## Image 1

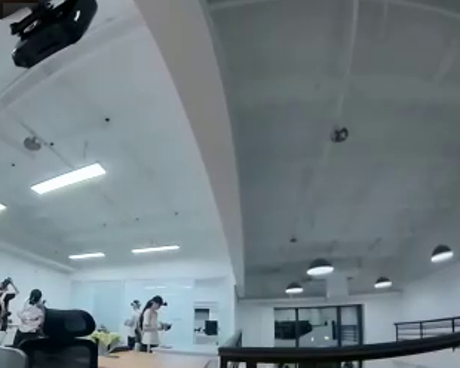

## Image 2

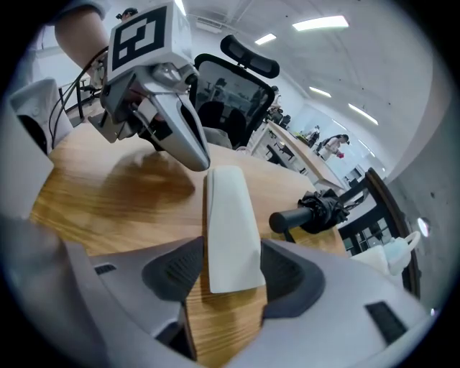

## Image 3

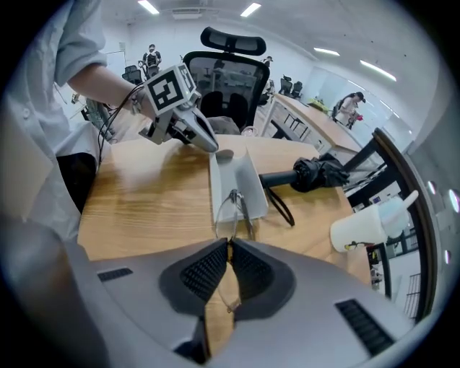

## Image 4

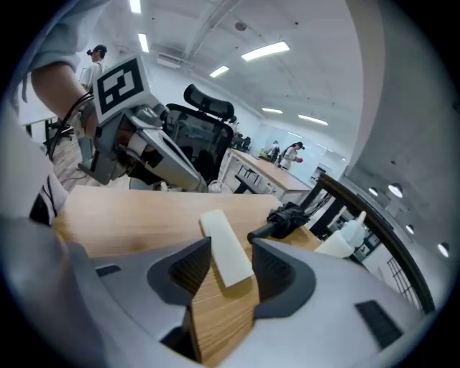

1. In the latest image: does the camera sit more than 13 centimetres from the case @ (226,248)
yes
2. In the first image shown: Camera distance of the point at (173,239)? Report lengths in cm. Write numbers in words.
five hundred ninety-seven centimetres
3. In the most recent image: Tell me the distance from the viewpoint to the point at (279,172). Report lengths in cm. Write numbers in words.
one hundred fifty-two centimetres
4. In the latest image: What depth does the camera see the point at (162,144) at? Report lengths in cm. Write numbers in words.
twelve centimetres
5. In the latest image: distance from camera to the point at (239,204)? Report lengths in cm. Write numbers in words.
thirty-nine centimetres
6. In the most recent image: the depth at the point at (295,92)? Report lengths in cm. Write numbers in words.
three hundred five centimetres
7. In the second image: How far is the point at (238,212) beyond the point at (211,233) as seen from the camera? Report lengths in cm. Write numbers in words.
two centimetres
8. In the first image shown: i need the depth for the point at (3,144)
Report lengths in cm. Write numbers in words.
two hundred forty-one centimetres
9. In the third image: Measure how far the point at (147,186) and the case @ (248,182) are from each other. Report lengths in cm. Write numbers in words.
twenty-two centimetres
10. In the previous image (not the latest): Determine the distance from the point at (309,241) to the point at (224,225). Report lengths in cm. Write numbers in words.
nineteen centimetres
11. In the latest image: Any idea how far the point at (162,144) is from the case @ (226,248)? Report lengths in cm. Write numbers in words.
twenty-one centimetres
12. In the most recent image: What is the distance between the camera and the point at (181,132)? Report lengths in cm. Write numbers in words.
sixty-one centimetres
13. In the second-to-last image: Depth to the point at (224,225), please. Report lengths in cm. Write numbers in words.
nineteen centimetres
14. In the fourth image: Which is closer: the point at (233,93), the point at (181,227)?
the point at (181,227)
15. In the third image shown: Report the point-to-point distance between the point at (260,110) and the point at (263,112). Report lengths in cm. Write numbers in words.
sixteen centimetres
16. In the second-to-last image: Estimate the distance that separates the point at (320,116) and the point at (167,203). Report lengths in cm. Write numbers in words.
one hundred sixty-four centimetres
